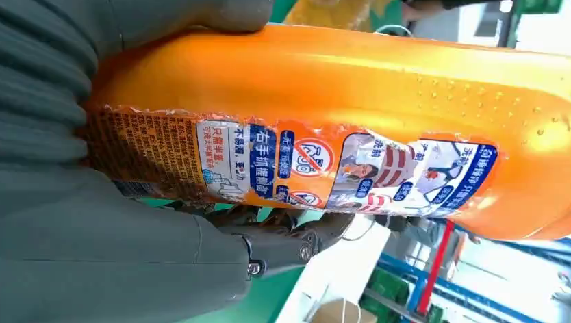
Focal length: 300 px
Q1. please estimate depth for the spot at pixel column 351, row 103
Report lengths in centimetres.
A1. approximately 9.8 centimeters

Q2. The spot at pixel column 368, row 104 — depth? Report lengths in centimetres.
A2. approximately 9.8 centimeters

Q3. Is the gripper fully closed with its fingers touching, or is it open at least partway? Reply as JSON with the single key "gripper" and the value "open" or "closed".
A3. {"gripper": "open"}

Q4. What is the depth value of the spot at pixel column 409, row 74? Report lengths in centimetres.
A4. approximately 9.7 centimeters

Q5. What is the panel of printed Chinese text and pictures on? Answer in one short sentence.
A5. The printed panel is on the side of the orange bottle.

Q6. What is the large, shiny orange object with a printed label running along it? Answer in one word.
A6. Bottle

Q7. More than 20 centimeters between the camera and the labelled bottle located at column 378, row 100? Write 1 for yes and 0 for no.
A7. 0

